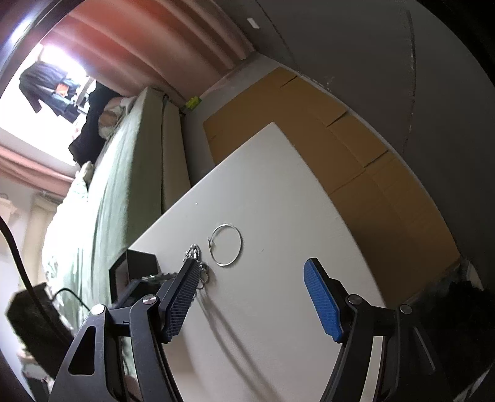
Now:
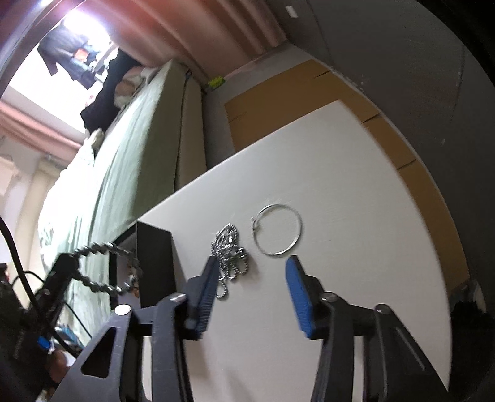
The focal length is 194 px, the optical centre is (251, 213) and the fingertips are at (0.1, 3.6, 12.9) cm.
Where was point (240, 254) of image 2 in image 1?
[201, 267]
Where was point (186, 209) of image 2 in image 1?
[164, 235]
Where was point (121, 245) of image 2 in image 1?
[117, 271]
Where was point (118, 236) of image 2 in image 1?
[114, 263]
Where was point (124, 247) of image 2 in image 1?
[119, 272]
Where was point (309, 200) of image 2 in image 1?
[247, 219]
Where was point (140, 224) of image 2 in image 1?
[129, 251]
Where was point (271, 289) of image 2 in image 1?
[228, 294]
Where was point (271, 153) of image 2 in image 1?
[223, 179]
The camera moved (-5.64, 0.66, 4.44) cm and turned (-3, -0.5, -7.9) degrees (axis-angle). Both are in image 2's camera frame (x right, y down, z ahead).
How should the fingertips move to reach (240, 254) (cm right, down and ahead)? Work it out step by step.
Match in image 1: (201, 267)
Lens distortion: too large to triangulate
Estimated depth ≈ 19.4 cm
Right of the camera = (x − centre x) × depth ÷ focal length = (240 − 251) × 19.4 ÷ 194 = -1.1 cm
Down from the camera = (y − centre y) × depth ÷ focal length = (254 − 213) × 19.4 ÷ 194 = 4.1 cm
Offset = (right, down, depth) − fingertips = (-1.1, 4.1, 19.4) − (0.1, 3.6, 12.9) = (-1.2, 0.5, 6.5) cm
Would the fingertips close on that exact spot? no
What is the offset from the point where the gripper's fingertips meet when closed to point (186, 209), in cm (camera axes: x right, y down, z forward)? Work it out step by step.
Match in image 1: (164, 235)
Lens distortion: too large to triangulate
Estimated depth ≈ 26.2 cm
Right of the camera ≈ -9.1 cm
Down from the camera ≈ -0.5 cm
Offset = (right, down, depth) − fingertips = (-9.1, -0.5, 26.2) − (0.1, 3.6, 12.9) = (-9.2, -4.1, 13.3) cm
Would the fingertips close on that exact spot? no
